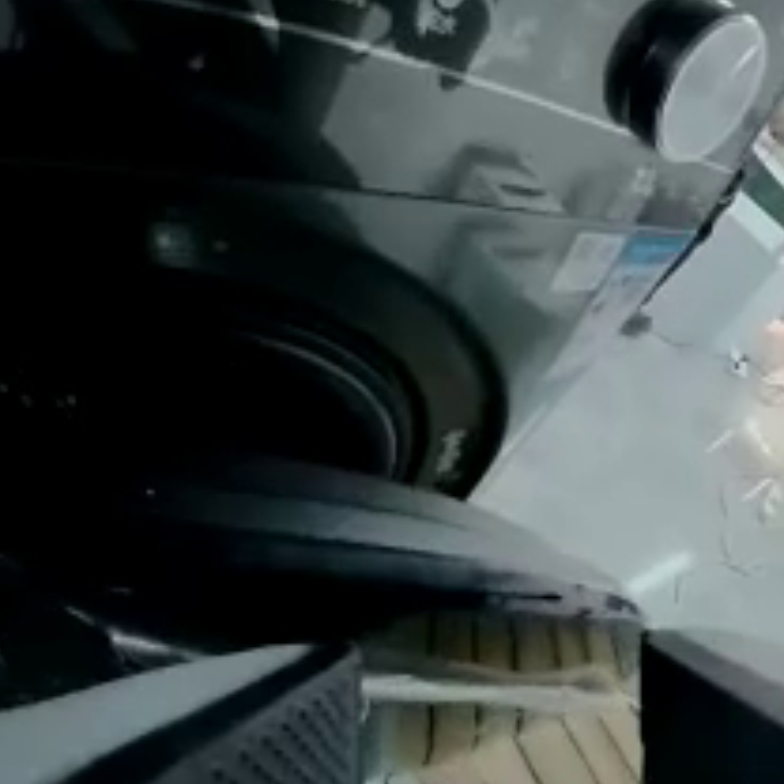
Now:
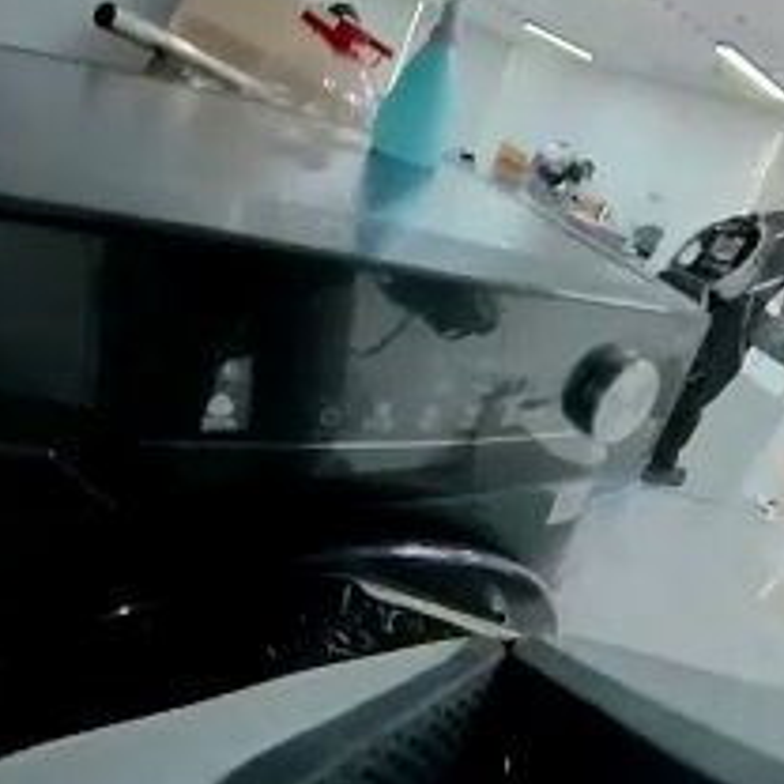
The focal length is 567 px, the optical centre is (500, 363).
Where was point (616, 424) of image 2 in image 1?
[689, 126]
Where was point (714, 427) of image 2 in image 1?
[696, 272]
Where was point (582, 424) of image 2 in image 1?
[639, 116]
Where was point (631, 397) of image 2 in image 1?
[722, 78]
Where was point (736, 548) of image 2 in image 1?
[702, 397]
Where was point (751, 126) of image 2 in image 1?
out of view
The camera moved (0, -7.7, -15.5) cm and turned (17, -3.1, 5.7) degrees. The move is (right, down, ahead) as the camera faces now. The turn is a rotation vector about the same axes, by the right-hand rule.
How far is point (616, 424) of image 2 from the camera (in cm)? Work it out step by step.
In image 1: (689, 126)
Lens distortion: too large to triangulate
Estimated depth ~ 38.3 cm
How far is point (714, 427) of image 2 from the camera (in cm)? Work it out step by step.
In image 1: (696, 272)
Lens distortion: too large to triangulate
Estimated depth ~ 279.9 cm
